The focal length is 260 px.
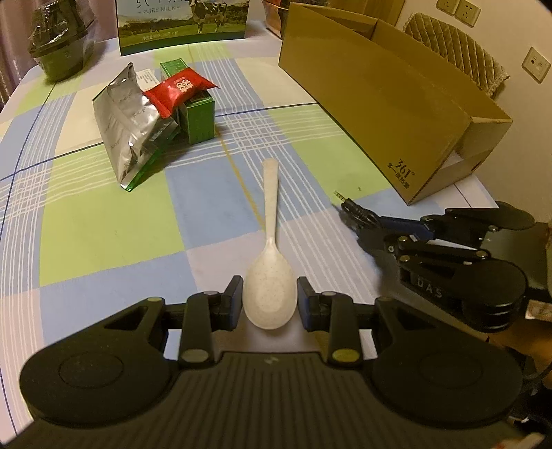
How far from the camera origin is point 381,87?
0.245m

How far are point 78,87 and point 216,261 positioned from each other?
410mm

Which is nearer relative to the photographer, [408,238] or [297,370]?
[297,370]

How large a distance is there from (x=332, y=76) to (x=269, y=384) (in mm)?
356

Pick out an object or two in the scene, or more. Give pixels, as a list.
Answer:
- spoon (270, 273)

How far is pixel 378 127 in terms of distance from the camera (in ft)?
0.900

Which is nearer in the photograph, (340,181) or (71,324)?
(71,324)

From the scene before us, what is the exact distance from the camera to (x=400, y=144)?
10.00 inches

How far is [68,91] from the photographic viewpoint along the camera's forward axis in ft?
0.985

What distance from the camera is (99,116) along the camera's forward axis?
244 mm

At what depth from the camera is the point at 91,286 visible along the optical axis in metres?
0.170

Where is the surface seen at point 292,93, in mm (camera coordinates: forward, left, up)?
(364, -26, 199)

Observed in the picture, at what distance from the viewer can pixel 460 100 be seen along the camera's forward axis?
314 mm

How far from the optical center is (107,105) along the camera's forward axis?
22.6 cm

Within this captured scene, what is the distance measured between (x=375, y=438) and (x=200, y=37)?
1.979 feet

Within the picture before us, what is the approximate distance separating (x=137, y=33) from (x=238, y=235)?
0.461 meters

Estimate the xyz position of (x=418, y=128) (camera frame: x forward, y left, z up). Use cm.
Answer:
(22.4, -14.6, 9.7)

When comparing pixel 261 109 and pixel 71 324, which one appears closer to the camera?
pixel 71 324
